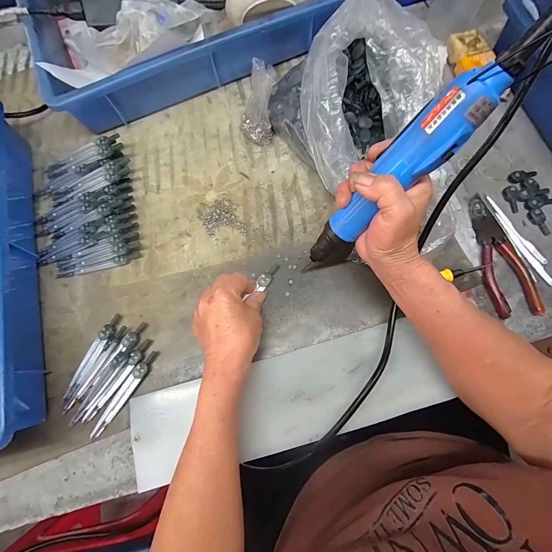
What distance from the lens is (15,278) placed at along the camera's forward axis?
13.61 inches

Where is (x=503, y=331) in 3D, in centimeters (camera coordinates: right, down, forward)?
(19.8, 4.8, 26.8)

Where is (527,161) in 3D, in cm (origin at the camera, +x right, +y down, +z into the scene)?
(33.0, -15.1, 40.4)

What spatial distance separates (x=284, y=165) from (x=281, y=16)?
0.608 feet

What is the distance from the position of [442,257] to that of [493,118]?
222 mm

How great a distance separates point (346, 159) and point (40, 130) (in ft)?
1.50

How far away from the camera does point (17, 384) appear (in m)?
0.31

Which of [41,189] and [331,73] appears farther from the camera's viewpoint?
[41,189]

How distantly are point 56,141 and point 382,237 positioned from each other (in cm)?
49.0

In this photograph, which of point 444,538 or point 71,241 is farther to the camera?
point 71,241

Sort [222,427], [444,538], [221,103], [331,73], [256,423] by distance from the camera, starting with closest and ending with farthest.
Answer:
[444,538]
[222,427]
[256,423]
[331,73]
[221,103]

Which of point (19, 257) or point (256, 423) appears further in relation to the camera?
point (19, 257)

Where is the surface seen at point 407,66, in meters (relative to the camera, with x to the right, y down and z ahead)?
(0.139, -0.221, 0.325)

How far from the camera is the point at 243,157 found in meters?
0.43

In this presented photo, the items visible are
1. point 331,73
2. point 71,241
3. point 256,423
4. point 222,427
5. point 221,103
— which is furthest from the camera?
point 221,103

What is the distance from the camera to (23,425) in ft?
1.00

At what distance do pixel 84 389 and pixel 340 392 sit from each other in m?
0.29

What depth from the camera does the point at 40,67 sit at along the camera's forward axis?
0.39 m

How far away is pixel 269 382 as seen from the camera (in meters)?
0.33

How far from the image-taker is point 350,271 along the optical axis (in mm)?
382

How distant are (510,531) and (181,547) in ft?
0.73

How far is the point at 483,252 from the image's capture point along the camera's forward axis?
1.197 ft

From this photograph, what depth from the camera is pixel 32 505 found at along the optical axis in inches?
12.91
